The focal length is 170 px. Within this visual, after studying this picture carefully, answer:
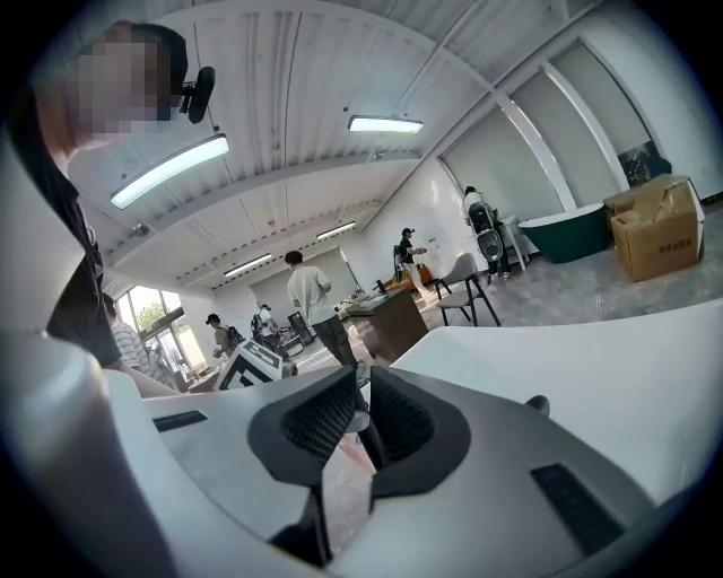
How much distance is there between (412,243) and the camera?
4.581m

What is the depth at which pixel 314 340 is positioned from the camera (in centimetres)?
499.6

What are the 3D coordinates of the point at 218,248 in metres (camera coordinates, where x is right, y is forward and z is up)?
(-2.946, 2.901, 0.735)

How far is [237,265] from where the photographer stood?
147.85 inches

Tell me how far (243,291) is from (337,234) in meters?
3.239

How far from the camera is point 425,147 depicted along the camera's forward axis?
2.823 m

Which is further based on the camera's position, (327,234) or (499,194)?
(327,234)

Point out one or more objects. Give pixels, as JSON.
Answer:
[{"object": "thin dark stem", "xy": [374, 438]}]

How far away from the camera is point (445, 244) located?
3720 millimetres

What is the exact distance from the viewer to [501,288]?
2.111 m

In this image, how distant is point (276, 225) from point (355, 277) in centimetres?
272.2

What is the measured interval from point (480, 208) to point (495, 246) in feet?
1.990

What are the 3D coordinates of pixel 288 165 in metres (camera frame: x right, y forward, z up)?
(-1.030, 2.035, 1.689)

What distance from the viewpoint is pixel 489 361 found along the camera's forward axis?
0.636 meters

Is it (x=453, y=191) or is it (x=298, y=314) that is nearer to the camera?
(x=453, y=191)

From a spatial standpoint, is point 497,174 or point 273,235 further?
point 273,235

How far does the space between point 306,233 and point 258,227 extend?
1324mm

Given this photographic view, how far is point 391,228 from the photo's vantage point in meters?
5.026
